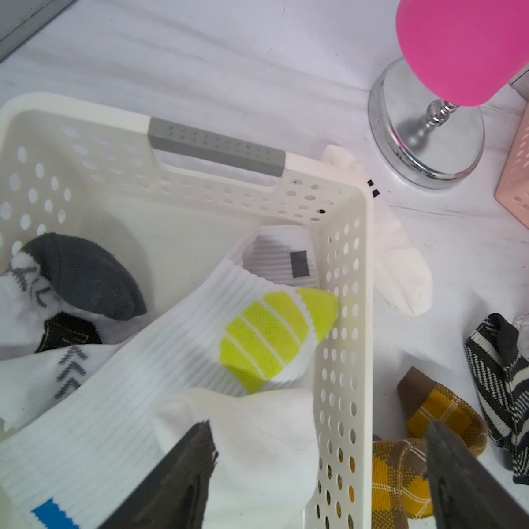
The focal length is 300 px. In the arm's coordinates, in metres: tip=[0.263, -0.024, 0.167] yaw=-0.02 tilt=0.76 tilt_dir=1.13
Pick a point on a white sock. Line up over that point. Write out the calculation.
White sock: pixel (400, 270)
Spot straight below the gripper: (255, 388)
Gap right in the image ≈ 0.144 m
Gap up in the image ≈ 0.083 m
Image right, in the arm's axes = (cos(yaw), sin(yaw)) = (cos(-0.02), sin(-0.02)) = (1.000, -0.020)
Image up, in the arm's axes = (-sin(yaw), cos(yaw)) = (0.020, 1.000)
Move = gap right × image right + gap up × image up = 0.144 × (1.000, -0.020) + 0.083 × (0.020, 1.000) = (0.146, 0.080) m
Target = tip + move = (0.263, -0.024) + (0.146, 0.080) = (0.409, 0.056) m
Distance to move = √(0.146² + 0.080²) = 0.166 m
Lined up already (within 0.02 m)? 0.166 ≥ 0.02, so no
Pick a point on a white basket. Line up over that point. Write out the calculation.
White basket: pixel (71, 173)
Spot straight below the gripper: (255, 388)
Gap right in the image ≈ -0.115 m
Gap up in the image ≈ 0.124 m
Image right, in the arm's axes = (cos(yaw), sin(yaw)) = (cos(-0.02), sin(-0.02)) = (1.000, -0.020)
Image up, in the arm's axes = (-sin(yaw), cos(yaw)) = (0.020, 1.000)
Move = gap right × image right + gap up × image up = -0.115 × (1.000, -0.020) + 0.124 × (0.020, 1.000) = (-0.113, 0.126) m
Target = tip + move = (0.263, -0.024) + (-0.113, 0.126) = (0.150, 0.102) m
Distance to move = √((-0.113)² + 0.126²) = 0.169 m
Lined up already (within 0.02 m)? 0.169 ≥ 0.02, so no
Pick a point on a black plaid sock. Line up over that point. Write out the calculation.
Black plaid sock: pixel (515, 393)
Spot straight below the gripper: (255, 388)
Gap right in the image ≈ 0.253 m
Gap up in the image ≈ -0.023 m
Image right, in the arm's axes = (cos(yaw), sin(yaw)) = (cos(-0.02), sin(-0.02)) = (1.000, -0.020)
Image up, in the arm's axes = (-sin(yaw), cos(yaw)) = (0.020, 1.000)
Move = gap right × image right + gap up × image up = 0.253 × (1.000, -0.020) + (-0.023) × (0.020, 1.000) = (0.253, -0.028) m
Target = tip + move = (0.263, -0.024) + (0.253, -0.028) = (0.516, -0.052) m
Distance to move = √(0.253² + (-0.028)²) = 0.255 m
Lined up already (within 0.02 m)? 0.255 ≥ 0.02, so no
